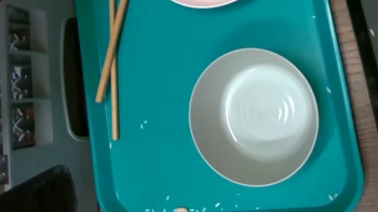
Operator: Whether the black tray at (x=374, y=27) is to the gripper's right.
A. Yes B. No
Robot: A. Yes
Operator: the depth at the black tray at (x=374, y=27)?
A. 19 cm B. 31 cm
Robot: B. 31 cm
